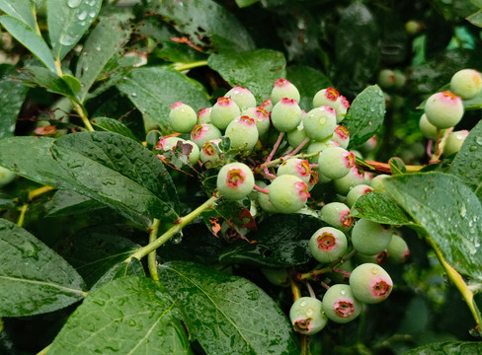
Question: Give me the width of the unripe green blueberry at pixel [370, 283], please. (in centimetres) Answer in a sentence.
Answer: The unripe green blueberry at pixel [370, 283] measures 1.2 centimetres across.

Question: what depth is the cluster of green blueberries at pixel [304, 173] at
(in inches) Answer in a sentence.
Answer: The z-distance from the camera to the cluster of green blueberries at pixel [304, 173] is 8.6 inches.

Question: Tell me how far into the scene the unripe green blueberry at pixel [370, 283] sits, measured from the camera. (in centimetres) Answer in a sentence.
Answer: The unripe green blueberry at pixel [370, 283] has a depth from the camera of 21.5 centimetres.

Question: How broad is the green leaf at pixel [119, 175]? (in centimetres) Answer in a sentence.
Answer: Width-wise, the green leaf at pixel [119, 175] comes in at 2.0 centimetres.

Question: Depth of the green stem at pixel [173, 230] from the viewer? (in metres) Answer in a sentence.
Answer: The estimated depth of the green stem at pixel [173, 230] from the camera is 0.229 metres.

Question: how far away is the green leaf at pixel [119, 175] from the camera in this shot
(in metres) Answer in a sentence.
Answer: Along the camera's viewing axis, the green leaf at pixel [119, 175] is 0.218 metres out.

